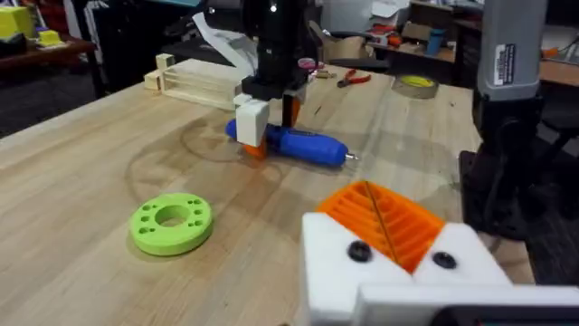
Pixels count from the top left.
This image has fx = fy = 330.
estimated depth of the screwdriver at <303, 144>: 501 millimetres
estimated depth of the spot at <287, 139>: 510 millimetres
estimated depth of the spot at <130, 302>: 305 millimetres
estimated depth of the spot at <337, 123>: 651 millimetres
